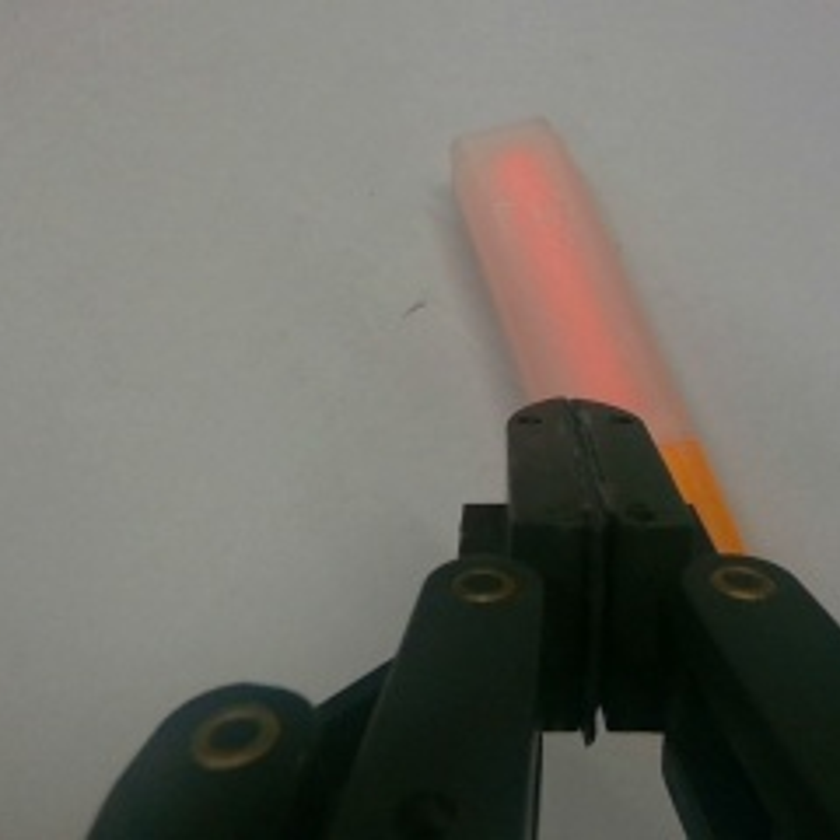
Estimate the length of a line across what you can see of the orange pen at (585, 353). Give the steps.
Real size ≈ 2.9 cm
Opposite edges: (520, 383), (650, 324)
Size in pixels = sqrt((650 - 520)^2 + (383 - 324)^2) = 143 px
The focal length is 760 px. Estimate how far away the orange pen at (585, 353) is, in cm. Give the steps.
Depth = focal length * real size / size in pixels = 760 * 2.9 / 143 = 15.4 cm
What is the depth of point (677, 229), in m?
0.17
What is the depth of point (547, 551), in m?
0.08
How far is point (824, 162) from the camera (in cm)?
17.7
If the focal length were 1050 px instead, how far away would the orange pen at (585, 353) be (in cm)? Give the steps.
Depth = focal length * real size / size in pixels = 1050 * 2.9 / 143 = 21.3 cm
